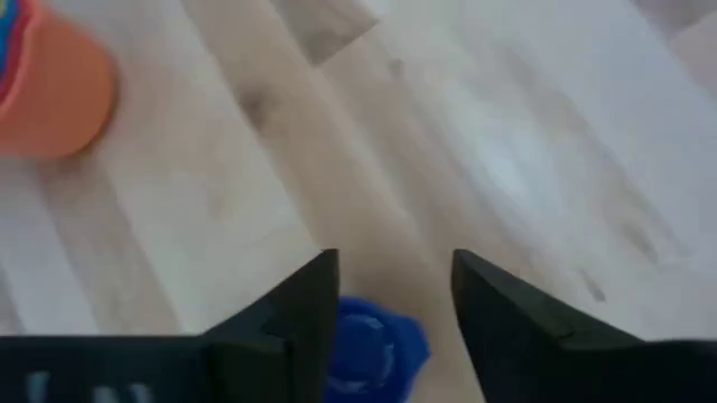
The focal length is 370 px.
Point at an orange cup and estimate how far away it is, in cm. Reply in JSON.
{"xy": [58, 100], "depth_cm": 17.8}
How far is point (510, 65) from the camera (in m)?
0.165
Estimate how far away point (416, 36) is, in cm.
17.5
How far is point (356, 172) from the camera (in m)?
0.177
